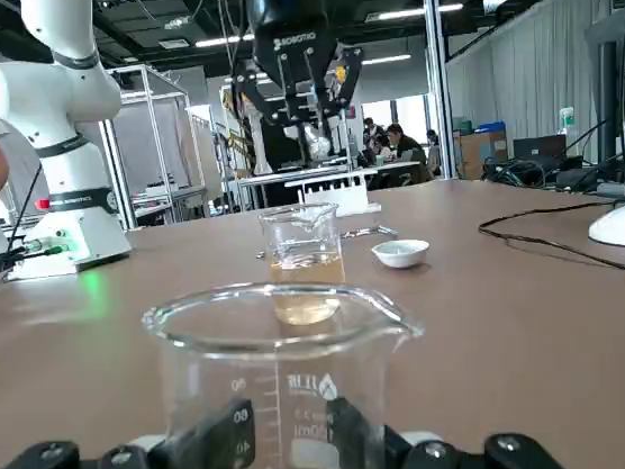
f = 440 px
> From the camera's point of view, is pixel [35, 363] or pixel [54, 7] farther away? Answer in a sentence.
Pixel [54, 7] is deeper.
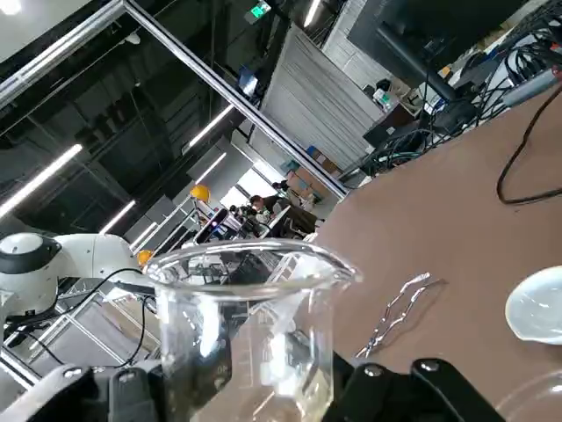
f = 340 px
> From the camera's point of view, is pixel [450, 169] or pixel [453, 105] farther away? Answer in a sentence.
Pixel [453, 105] is deeper.
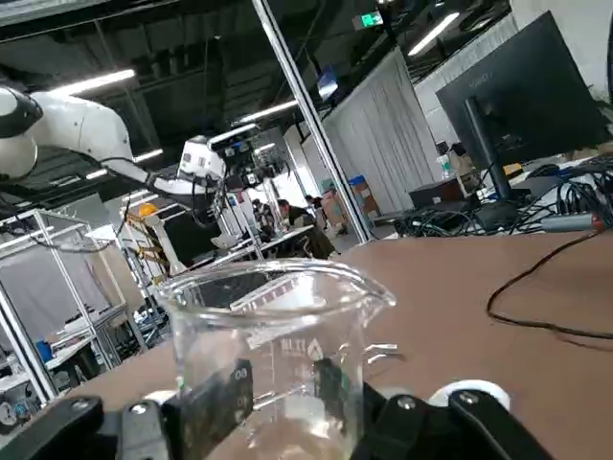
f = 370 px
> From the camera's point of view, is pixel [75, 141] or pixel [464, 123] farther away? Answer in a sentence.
Pixel [464, 123] is deeper.
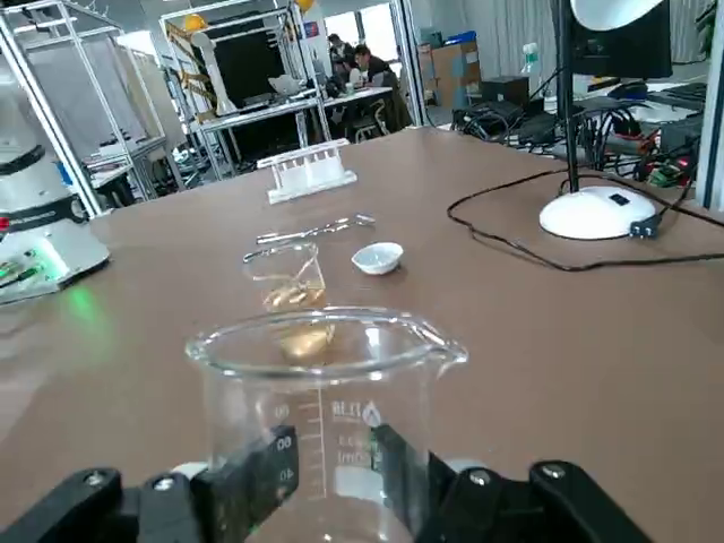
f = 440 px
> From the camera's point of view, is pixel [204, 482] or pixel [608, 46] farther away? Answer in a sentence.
Pixel [608, 46] is deeper.
